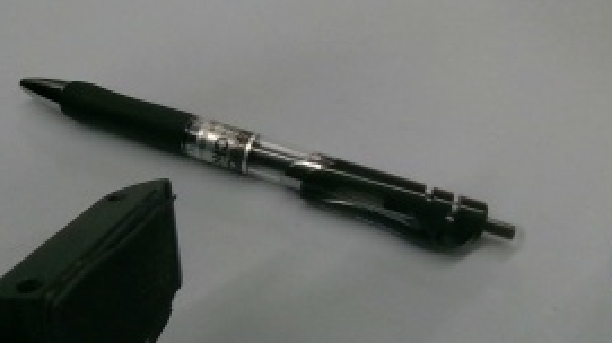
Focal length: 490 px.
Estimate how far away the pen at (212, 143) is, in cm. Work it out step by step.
Actual size ≈ 13.9 cm
Edges: (24, 81), (482, 234)
Size in pixels = sqrt((482 - 24)^2 + (234 - 81)^2) = 483 px
Depth = focal length * actual size / size in pixels = 490 * 13.9 / 483 = 14.1 cm
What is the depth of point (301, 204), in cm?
13.8
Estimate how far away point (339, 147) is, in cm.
14.9
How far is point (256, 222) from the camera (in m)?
0.134
